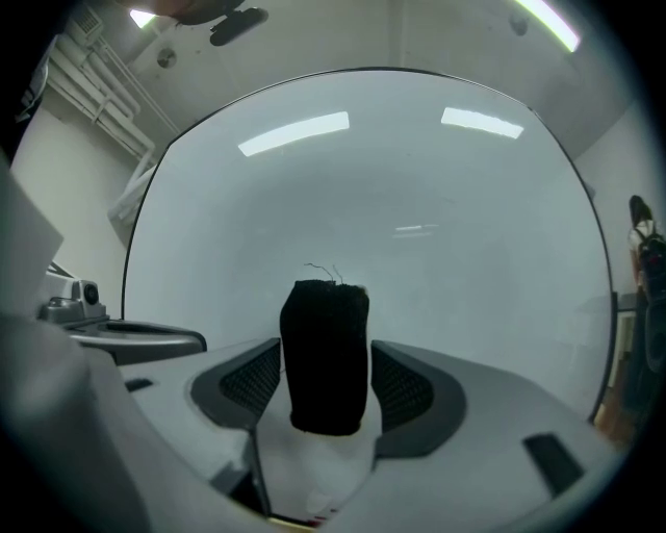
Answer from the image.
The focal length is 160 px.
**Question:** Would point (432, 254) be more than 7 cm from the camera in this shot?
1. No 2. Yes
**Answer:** 2.

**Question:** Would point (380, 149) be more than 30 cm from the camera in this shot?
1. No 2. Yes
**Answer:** 1.

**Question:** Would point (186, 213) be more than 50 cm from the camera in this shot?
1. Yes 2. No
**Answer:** 2.

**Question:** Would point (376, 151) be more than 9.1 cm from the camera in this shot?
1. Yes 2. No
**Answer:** 1.

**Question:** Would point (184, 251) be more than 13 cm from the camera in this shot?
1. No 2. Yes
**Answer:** 2.

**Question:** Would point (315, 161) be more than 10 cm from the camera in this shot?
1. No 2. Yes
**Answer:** 2.

